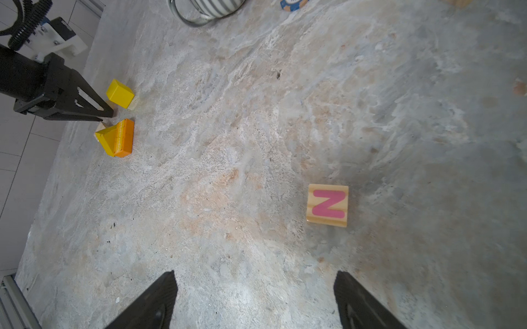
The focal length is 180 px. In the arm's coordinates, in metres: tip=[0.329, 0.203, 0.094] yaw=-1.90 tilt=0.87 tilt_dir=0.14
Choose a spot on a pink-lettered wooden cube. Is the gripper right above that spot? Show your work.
Pink-lettered wooden cube: at (326, 196)
Where the gripper would land: (295, 262)
Gap right in the picture ≈ 0.034 m
Gap up in the picture ≈ 0.049 m
Picture right, in the arm's axes = (cos(yaw), sin(yaw)) = (cos(-1.90), sin(-1.90)) = (-0.323, -0.946)
Picture up, in the arm's axes = (-sin(yaw), cos(yaw)) = (0.946, -0.323)
Move = gap right × picture right + gap up × picture up = 0.034 × (-0.323, -0.946) + 0.049 × (0.946, -0.323) = (0.035, -0.048) m
New position = tip + move = (0.329, 0.203) + (0.035, -0.048) = (0.364, 0.155) m
Length of the move = √(0.035² + (-0.048)²) = 0.059 m
Lined up (within 0.02 m)? 0.059 ≥ 0.02, so no
